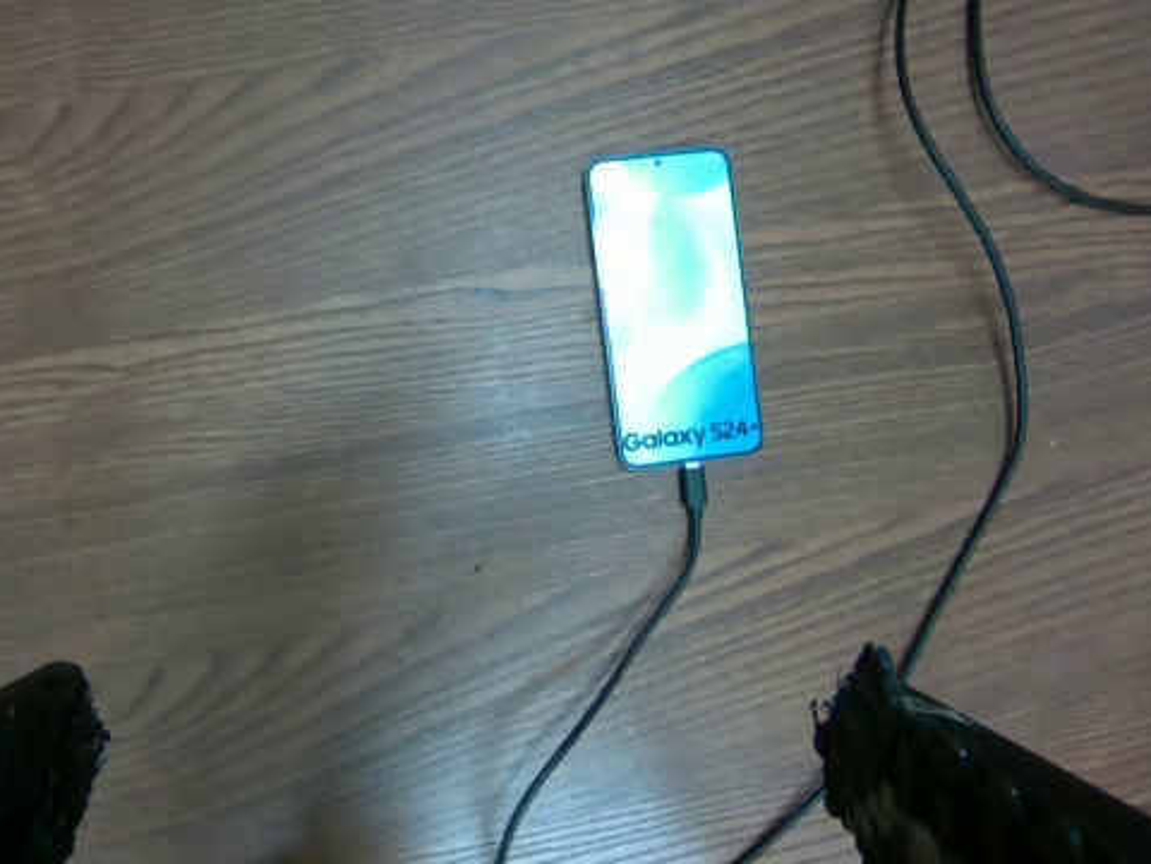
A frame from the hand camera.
Prompt: narrower than 200mm, the phone near 658,193? (Y/N)
Response: Y

Prompt: How long is the phone near 658,193 from one end to the other?
Response: 156mm

Prompt: Please tell me the depth of the phone near 658,193 as seen from the camera.
Response: 396mm

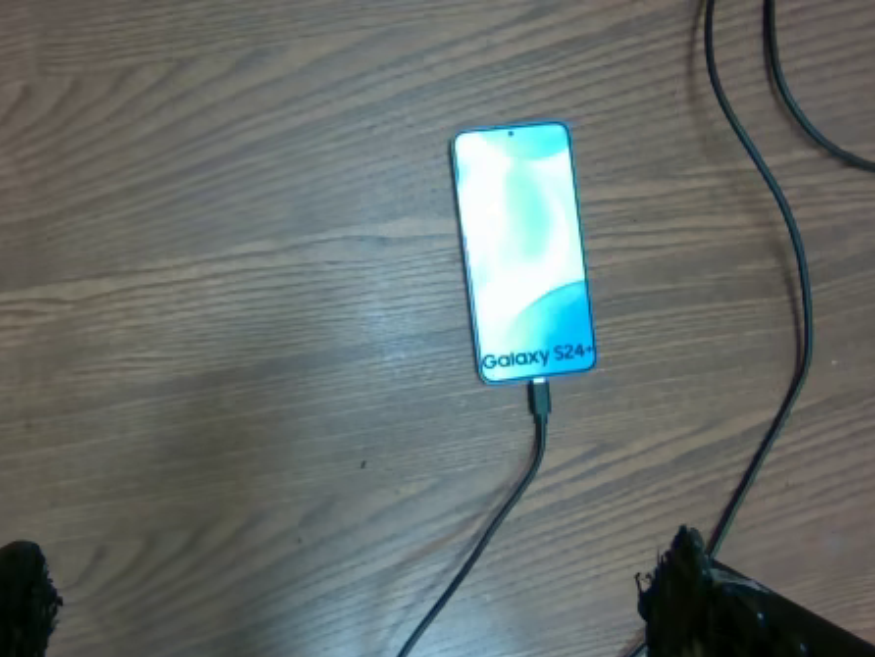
Prompt: Please tell me the depth of the phone near 511,157 as seen from the camera.
Response: 396mm

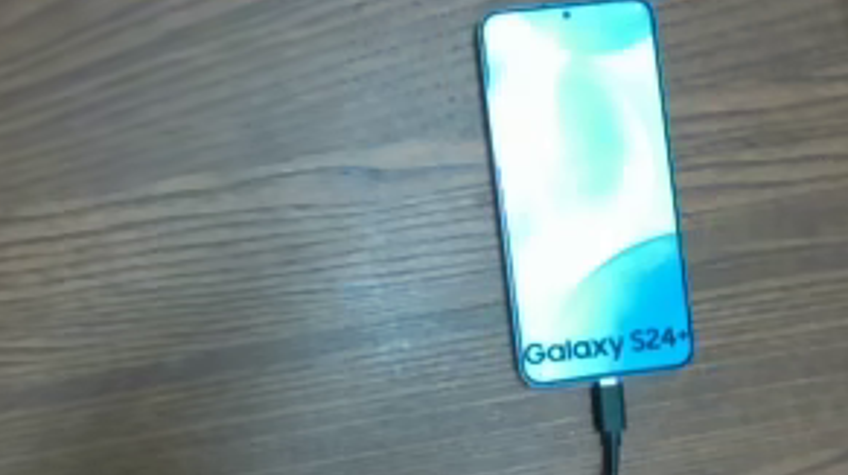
Prompt: Please tell me the depth of the phone near 566,50 as seen from the camera.
Response: 396mm

